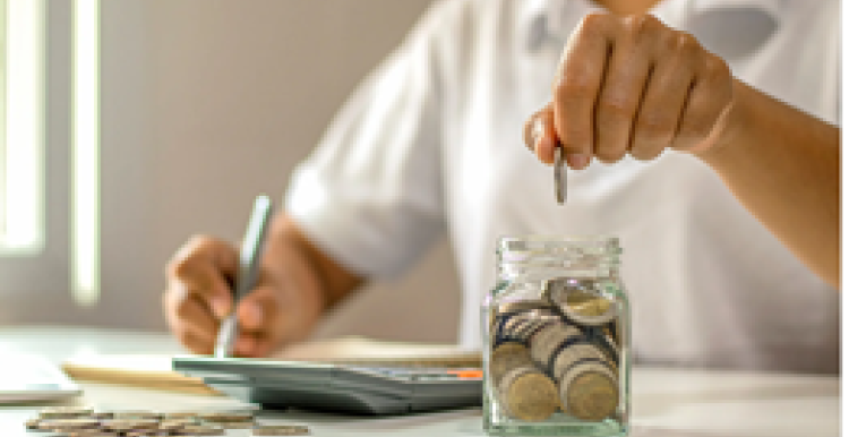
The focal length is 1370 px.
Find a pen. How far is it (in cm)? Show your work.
Position in the image: (245, 272)
Endpoints: (222, 357), (266, 196)
Size in the image = sqrt((266 - 222)**2 + (357 - 196)**2) = 167 px
Physical size ~ 11.0 cm
Distance from the camera = focal length * physical size / size in the image = 1370 * 11.0 / 167 = 90.2 cm
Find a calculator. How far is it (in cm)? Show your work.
Position in the image: (337, 384)
Endpoints: (174, 368), (480, 393)
Size in the image = sqrt((480 - 174)**2 + (393 - 368)**2) = 307 px
Physical size ~ 14.1 cm
Distance from the camera = focal length * physical size / size in the image = 1370 * 14.1 / 307 = 62.9 cm
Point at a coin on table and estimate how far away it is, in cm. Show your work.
Position in the image: (69, 423)
Endpoints: (40, 425), (99, 422)
Size in the image = sqrt((99 - 40)**2 + (425 - 422)**2) = 59 px
Physical size ~ 2.5 cm
Distance from the camera = focal length * physical size / size in the image = 1370 * 2.5 / 59 = 58.1 cm
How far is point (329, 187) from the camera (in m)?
1.207
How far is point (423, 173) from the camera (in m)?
1.223
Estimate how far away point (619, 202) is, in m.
1.034
